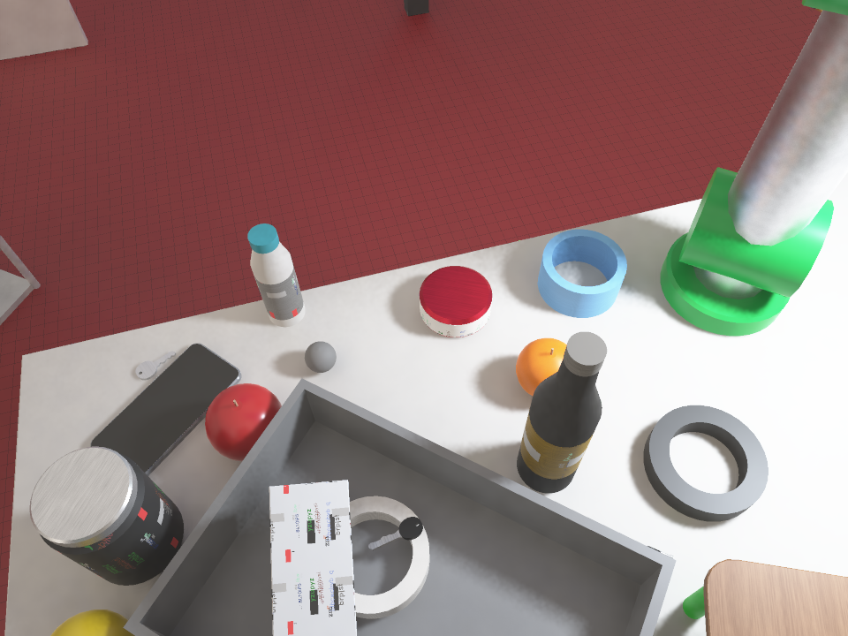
Work out how far the phone located at (x=169, y=407) is from the camera's viewpoint. Answer in centimeters. Roughly is fine. Leave out the unit.
73
From the camera's point of view, is the jar located at (x=107, y=516) or the ball located at (x=320, y=357) farther away?
ball
Between the phone located at (x=169, y=407) and the ball located at (x=320, y=357), what's the distance (centimeters)? Roughly is fine. Leave out the unit.
17
Which one is closer up, the can located at (x=455, y=301) or the spot at pixel (x=309, y=609)?
spot at pixel (x=309, y=609)
Would you say the spot at pixel (x=437, y=611) is behind the spot at pixel (x=230, y=160), depth-wise, from the camera's view?
no
Find the distance between the spot at pixel (x=796, y=179) and the camera. Answer in centimeters. Roughly is fine. Leave out the unit.
60
I want to know how far the spot at pixel (x=84, y=473) is from the camera. Answer in centimeters. Roughly is fine. Leave out the unit.
56
Compute the depth of the spot at pixel (x=423, y=390) in camera coordinates. Answer in centimeters. Roughly is fine. Leave out the unit.
75
